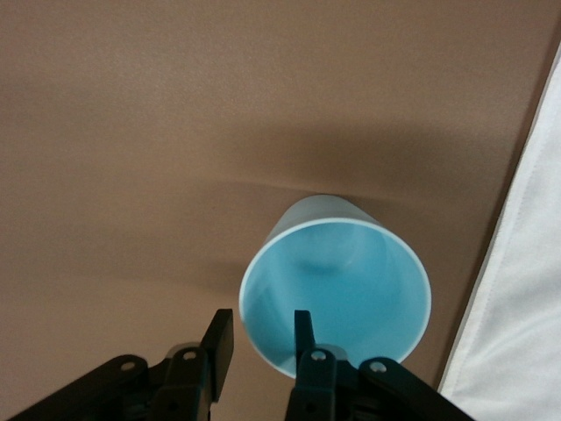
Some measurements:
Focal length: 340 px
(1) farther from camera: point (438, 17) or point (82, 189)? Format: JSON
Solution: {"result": "point (82, 189)"}
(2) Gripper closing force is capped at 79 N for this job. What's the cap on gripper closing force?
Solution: The gripper closing force is capped at 79 N.
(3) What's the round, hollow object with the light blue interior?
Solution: It's a cup, with its open end facing the camera.
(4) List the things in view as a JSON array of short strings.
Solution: ["cup", "black gripper fingers", "brown surface", "white cloth"]
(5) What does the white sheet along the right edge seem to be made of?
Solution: Fabric, by the look of it
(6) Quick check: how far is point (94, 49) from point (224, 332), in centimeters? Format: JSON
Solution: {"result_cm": 17.2}
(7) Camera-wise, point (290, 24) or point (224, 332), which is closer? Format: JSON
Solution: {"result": "point (224, 332)"}
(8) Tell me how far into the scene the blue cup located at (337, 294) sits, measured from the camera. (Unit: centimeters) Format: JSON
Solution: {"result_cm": 20.0}
